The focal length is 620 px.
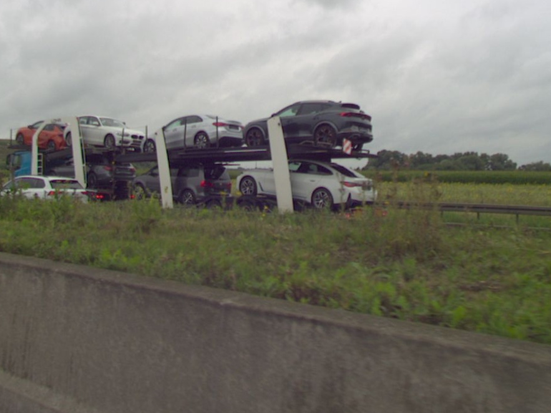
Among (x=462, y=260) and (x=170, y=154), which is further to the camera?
(x=170, y=154)

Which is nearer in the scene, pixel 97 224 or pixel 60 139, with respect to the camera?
pixel 97 224

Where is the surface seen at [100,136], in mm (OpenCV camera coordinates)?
(-7180, -2753, 24806)

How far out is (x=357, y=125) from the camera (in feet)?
58.9

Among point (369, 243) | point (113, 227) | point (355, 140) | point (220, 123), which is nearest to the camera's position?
point (369, 243)

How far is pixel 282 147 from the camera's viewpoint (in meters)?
19.0

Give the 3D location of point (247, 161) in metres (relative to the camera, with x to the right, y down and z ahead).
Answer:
(-1.05, -1.62, 22.75)

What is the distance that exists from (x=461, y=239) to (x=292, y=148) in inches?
572

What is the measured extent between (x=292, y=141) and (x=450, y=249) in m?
14.8

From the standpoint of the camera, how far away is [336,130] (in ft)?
59.7

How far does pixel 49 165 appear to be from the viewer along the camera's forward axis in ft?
89.2

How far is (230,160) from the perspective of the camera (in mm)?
23198

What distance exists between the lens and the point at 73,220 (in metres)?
6.16

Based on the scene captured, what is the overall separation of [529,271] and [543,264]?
15 cm

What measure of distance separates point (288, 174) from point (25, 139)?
594 inches

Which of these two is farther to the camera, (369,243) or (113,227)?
(113,227)

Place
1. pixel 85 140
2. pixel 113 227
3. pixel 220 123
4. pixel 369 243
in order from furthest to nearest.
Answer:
1. pixel 85 140
2. pixel 220 123
3. pixel 113 227
4. pixel 369 243

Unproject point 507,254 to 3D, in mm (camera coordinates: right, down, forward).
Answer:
(1414, 276, 3994)

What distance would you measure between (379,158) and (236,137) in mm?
4717

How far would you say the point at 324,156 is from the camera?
2056 cm

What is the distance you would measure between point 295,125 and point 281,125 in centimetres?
96

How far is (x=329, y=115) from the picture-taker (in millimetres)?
18315

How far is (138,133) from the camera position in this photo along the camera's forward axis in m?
24.1
